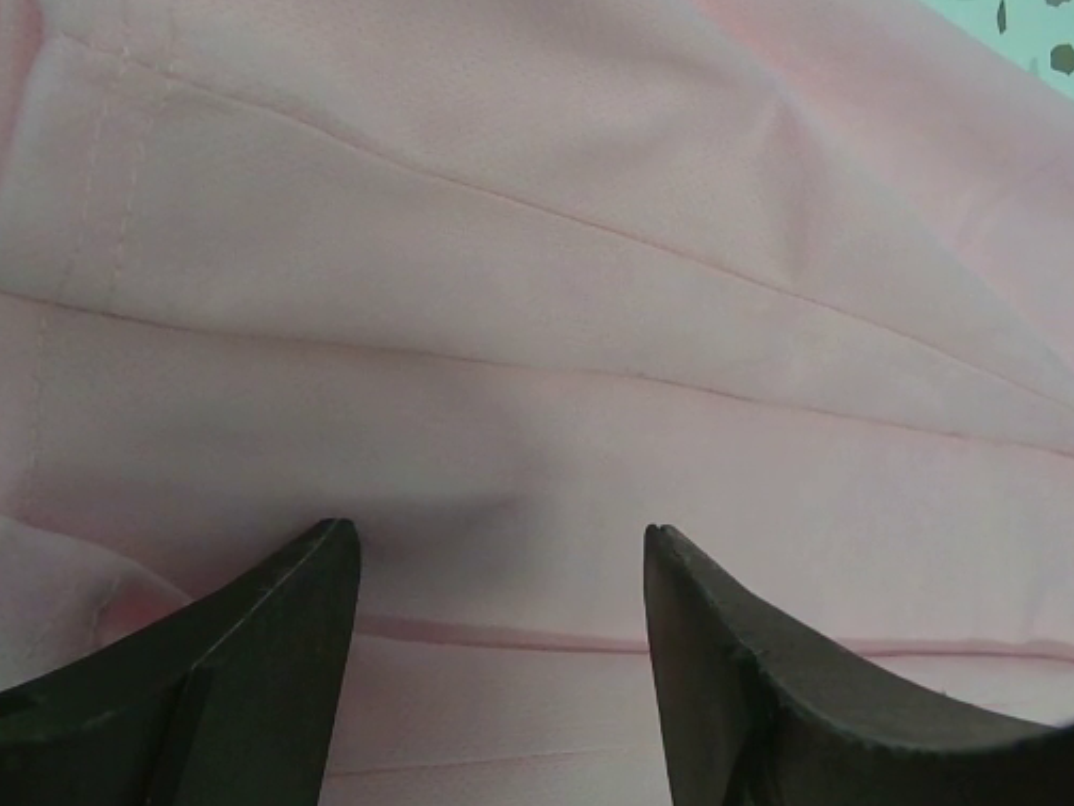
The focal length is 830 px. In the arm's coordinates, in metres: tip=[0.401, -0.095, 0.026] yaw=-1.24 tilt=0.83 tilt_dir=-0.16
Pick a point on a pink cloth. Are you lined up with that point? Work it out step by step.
Pink cloth: at (510, 227)
Spot straight below the gripper: (461, 517)
Offset right in the picture ~ 0.010 m
Offset up in the picture ~ 0.056 m
Picture right, in the arm's axes = (cos(yaw), sin(yaw)) = (cos(-1.24), sin(-1.24)) = (0.325, -0.946)
Picture up, in the arm's axes = (-sin(yaw), cos(yaw)) = (0.946, 0.325)
Move = offset right * picture right + offset up * picture up = 0.010 * (0.325, -0.946) + 0.056 * (0.946, 0.325) = (0.056, 0.009) m
Target = tip + move = (0.401, -0.095) + (0.056, 0.009) = (0.457, -0.086) m
Length of the move = sqrt(0.056**2 + 0.009**2) = 0.057 m
Lined up (within 0.02 m)? 0.057 >= 0.02, so no
